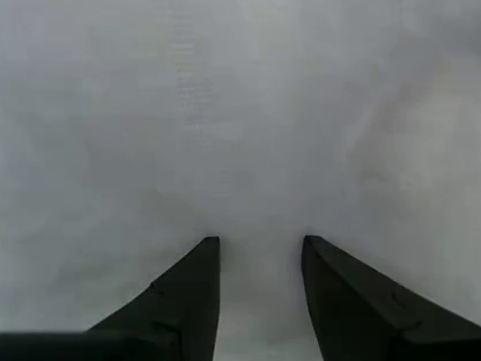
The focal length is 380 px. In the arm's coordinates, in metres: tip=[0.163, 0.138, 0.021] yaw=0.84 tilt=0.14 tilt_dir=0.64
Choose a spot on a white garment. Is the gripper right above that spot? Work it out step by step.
White garment: at (105, 122)
Spot straight below the gripper: (263, 249)
Gap right in the image: about -0.043 m
Gap up in the image: about 0.038 m
Image right, in the arm's axes = (cos(yaw), sin(yaw)) = (cos(0.84), sin(0.84)) = (0.667, 0.745)
Image up, in the arm's axes = (-sin(yaw), cos(yaw)) = (-0.745, 0.667)
Move = gap right * image right + gap up * image up = -0.043 * (0.667, 0.745) + 0.038 * (-0.745, 0.667) = (-0.057, -0.007) m
Target = tip + move = (0.163, 0.138) + (-0.057, -0.007) = (0.106, 0.131) m
Length of the move = sqrt((-0.057)^2 + (-0.007)^2) = 0.057 m
Lined up (within 0.02 m)? 0.057 >= 0.02, so no
